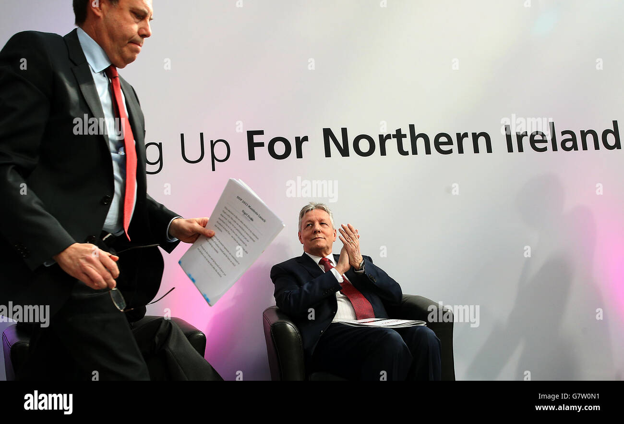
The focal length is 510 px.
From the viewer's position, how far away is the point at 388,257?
11.8 feet

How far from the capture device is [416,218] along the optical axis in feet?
11.9

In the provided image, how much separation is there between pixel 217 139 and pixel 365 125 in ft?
3.41

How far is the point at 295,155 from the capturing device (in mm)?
3537

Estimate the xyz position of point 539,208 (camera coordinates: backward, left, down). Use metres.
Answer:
(-3.70, -1.65, -0.03)

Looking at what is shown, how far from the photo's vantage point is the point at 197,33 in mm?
3488

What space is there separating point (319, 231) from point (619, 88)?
2557 mm

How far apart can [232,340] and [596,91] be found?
3.22 m

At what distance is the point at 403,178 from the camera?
11.9ft

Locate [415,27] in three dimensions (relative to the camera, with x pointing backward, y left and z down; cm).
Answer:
(-370, -75, -134)

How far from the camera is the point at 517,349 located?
3619mm

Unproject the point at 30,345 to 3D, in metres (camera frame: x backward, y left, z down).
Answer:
(-1.62, 0.90, 0.42)

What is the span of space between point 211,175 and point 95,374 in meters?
2.18

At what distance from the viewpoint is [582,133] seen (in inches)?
148

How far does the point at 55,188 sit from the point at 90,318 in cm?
37

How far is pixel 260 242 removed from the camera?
1651 millimetres

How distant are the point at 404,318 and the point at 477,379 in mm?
849

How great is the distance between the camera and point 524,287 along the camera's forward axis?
12.0ft
